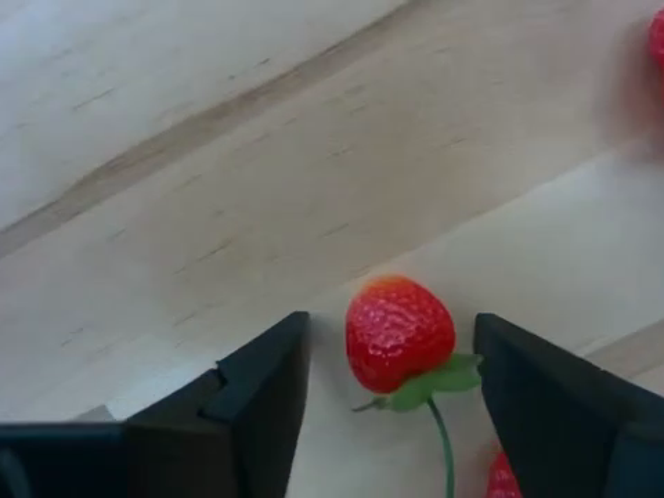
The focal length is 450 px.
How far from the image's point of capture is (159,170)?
10.6 cm

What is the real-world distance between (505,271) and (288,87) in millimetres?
67

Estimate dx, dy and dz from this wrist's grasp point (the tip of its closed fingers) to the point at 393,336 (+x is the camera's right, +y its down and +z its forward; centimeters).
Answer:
(-0.2, -0.1, -1.3)

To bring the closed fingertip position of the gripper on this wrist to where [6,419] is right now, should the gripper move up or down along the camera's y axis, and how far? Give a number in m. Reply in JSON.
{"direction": "down", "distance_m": 0.025}

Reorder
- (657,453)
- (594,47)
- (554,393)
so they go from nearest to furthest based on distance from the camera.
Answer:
(657,453) → (554,393) → (594,47)

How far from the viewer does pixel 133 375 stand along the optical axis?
0.116 meters

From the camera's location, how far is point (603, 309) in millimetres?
106

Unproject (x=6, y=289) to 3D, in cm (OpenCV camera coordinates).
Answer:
(-8.1, 1.0, 11.4)

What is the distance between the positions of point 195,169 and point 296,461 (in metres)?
0.079

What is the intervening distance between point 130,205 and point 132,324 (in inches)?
1.17

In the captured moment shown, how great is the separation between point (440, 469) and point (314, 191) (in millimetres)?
80

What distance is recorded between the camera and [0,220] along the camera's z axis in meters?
0.111

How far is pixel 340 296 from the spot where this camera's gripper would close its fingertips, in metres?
0.015

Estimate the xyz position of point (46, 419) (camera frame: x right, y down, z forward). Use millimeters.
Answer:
(-75, 45, 119)

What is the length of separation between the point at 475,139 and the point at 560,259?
36mm

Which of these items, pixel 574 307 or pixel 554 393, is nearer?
pixel 554 393

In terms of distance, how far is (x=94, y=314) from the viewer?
114 mm

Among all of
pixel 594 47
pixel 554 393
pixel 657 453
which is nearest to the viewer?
pixel 657 453

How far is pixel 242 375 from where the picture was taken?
7.2 cm

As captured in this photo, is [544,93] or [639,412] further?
[544,93]

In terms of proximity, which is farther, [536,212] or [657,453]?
[536,212]

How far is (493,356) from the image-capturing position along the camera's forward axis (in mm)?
92

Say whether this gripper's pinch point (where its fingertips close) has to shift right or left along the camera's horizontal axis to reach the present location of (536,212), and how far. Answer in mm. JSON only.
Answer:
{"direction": "right", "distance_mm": 33}

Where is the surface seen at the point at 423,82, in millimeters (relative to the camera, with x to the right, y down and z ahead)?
(21, -37, 100)

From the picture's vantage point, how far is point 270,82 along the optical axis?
0.333ft

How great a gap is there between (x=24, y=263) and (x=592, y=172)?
0.138 meters

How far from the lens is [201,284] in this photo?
111 millimetres
